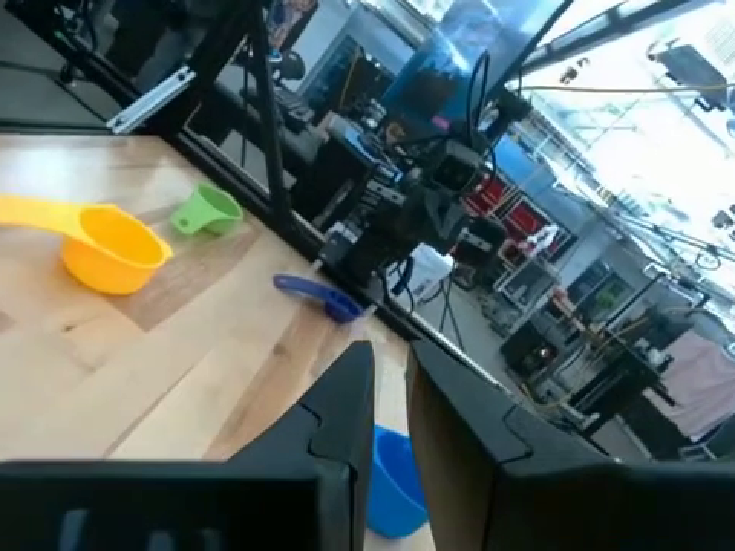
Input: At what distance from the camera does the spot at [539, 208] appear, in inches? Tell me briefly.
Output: The spot at [539, 208] sits 187.0 inches from the camera.
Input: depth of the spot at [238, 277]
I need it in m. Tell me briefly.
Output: Seen from the camera, the spot at [238, 277] lies at a depth of 0.550 metres.
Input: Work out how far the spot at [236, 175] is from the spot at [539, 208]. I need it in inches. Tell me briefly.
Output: The spot at [236, 175] and the spot at [539, 208] sit about 172.8 inches from each other.
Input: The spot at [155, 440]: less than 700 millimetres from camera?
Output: yes
